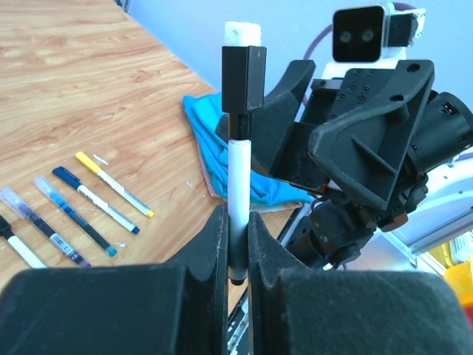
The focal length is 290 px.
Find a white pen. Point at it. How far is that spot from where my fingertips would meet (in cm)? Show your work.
Where the fingertips would meet: at (239, 216), depth: about 14.9 cm
White pen: at (60, 171), depth: about 38.4 cm
Forward = object depth - fingertip depth = 38.4 - 14.9 = 23.5 cm
Right of the fingertips: about -24.2 cm
Down from the fingertips: about -3.0 cm
Distance = sqrt(forward^2 + right^2 + down^2) = sqrt(23.5^2 + (-24.2)^2 + (-3.0)^2) = 33.9 cm
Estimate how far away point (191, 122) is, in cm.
57.2
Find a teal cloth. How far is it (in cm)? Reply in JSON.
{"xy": [270, 192], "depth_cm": 52.9}
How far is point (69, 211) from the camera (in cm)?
36.1
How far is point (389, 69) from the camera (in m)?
0.20
